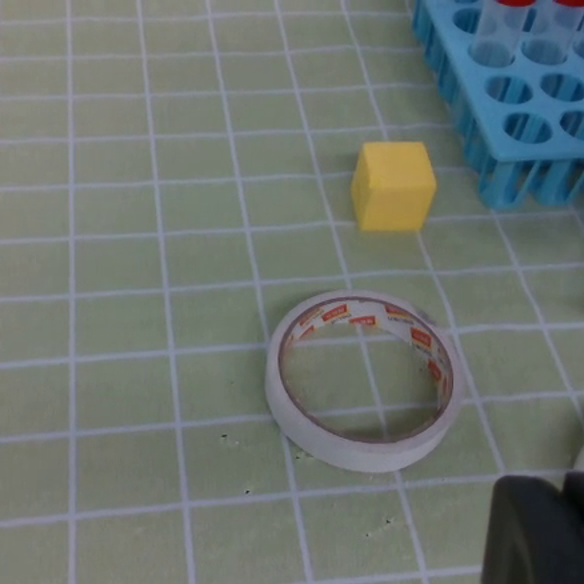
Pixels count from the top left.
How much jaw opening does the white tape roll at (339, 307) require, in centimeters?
9.3 cm
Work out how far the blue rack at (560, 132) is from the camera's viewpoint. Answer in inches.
17.9 in
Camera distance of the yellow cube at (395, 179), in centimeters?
44.9 cm
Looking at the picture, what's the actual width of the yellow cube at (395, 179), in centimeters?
5.0 cm
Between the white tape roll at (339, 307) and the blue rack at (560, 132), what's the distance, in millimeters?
165 mm
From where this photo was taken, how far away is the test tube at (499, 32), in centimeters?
47.8 cm
